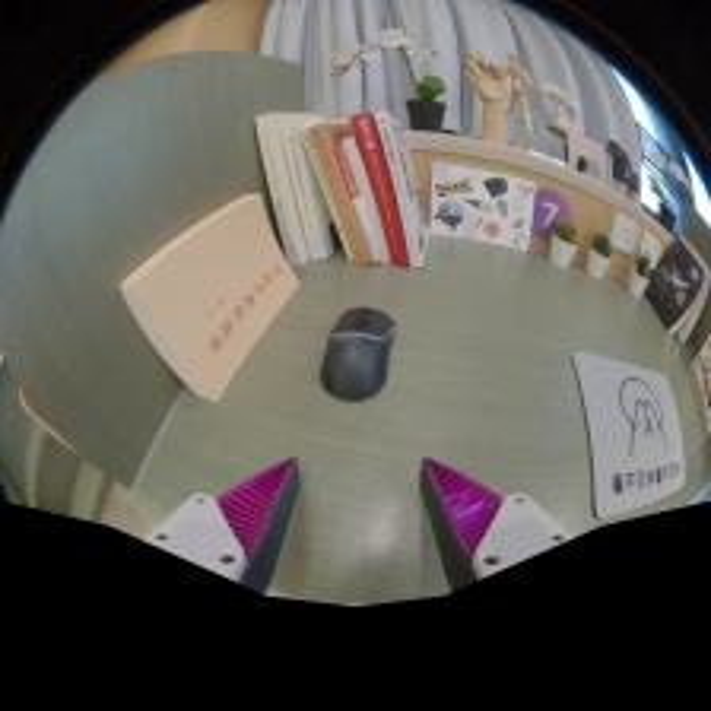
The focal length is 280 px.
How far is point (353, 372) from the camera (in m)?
0.239
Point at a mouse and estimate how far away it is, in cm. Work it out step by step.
Pixel: (357, 357)
Edge pixels: (328, 348), (387, 359)
Size in pixels = sqrt((387 - 328)**2 + (359 - 348)**2) = 60 px
Real size ~ 5.4 cm
Distance = focal length * real size / size in pixels = 280 * 5.4 / 60 = 25.2 cm
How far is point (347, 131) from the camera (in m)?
0.288
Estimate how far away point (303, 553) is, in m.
0.155
